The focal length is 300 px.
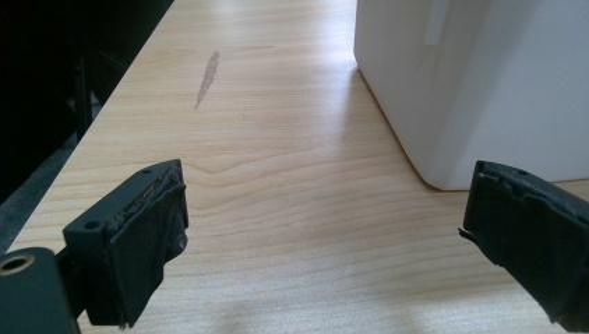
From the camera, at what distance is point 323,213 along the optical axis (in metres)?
0.15

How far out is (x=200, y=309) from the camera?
0.12 metres

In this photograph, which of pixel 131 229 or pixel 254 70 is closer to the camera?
pixel 131 229

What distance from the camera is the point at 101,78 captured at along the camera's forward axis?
43.37 inches

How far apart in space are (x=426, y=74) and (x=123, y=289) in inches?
5.51

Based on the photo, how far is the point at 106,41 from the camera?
1.08 metres

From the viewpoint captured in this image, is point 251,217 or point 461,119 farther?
point 251,217

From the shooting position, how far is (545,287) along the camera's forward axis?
7.1 cm

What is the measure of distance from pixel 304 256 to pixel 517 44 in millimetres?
111

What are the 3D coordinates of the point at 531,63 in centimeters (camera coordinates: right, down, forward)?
(8.1, -3.5, 10.3)

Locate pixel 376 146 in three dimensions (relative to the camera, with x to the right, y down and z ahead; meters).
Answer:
(0.050, -0.013, 0.187)

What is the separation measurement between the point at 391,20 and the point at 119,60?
1225 mm

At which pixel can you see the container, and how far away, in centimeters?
[480,77], 11.0 centimeters

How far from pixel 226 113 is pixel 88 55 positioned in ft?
3.64

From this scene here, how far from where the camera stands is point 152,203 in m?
0.07

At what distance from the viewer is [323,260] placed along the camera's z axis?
133 millimetres

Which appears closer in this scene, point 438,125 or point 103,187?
point 438,125

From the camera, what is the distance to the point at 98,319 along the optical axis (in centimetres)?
6.4
